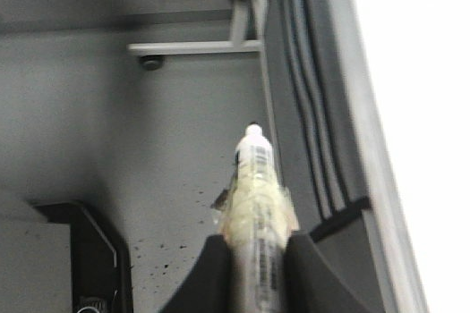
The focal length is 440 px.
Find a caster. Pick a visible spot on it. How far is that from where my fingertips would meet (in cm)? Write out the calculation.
Where the fingertips would meet: at (261, 267), depth ≈ 11.7 cm
Caster: at (152, 63), depth ≈ 122.6 cm
Ahead = object depth − fingertip depth = 122.6 − 11.7 = 110.9 cm
Right of the fingertips ≈ -29.7 cm
Down from the fingertips ≈ -26.9 cm
Total distance = √(ahead² + right² + down²) = √(110.9² + (-29.7)² + (-26.9)²) = 117.9 cm
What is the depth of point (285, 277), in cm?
10.2
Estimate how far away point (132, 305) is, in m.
0.985
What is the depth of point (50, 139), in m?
1.117
